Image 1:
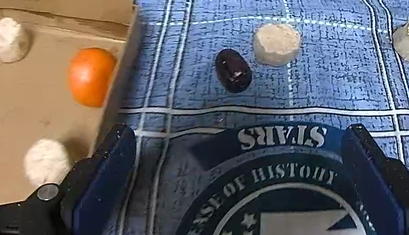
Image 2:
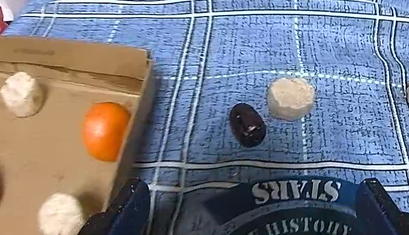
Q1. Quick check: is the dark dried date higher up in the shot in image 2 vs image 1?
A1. no

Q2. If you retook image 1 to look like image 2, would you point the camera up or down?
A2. up

